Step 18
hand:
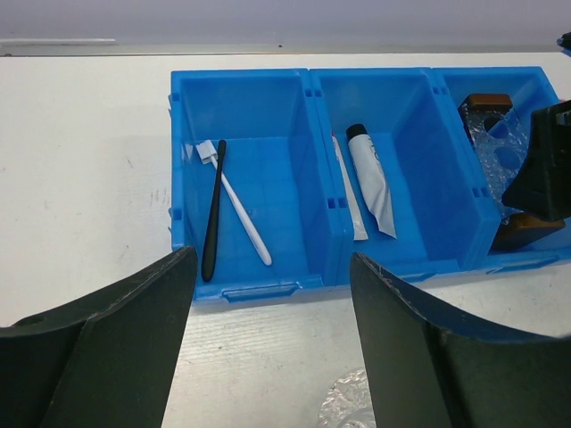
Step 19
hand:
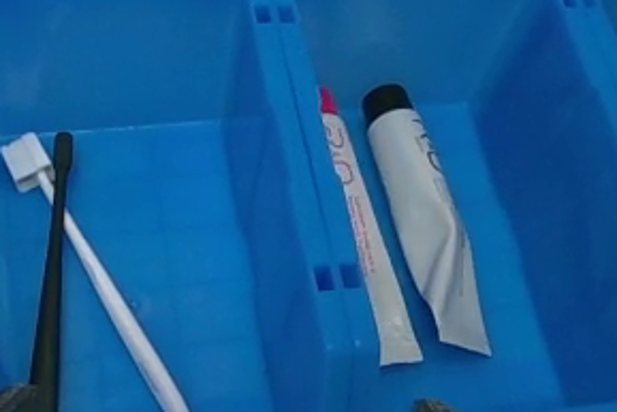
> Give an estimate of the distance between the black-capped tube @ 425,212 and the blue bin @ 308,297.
13.7 cm.
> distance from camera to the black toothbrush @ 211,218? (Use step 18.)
40.8 cm.
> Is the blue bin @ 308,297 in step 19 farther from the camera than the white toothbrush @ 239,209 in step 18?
Nope.
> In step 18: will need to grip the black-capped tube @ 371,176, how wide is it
3.1 cm.
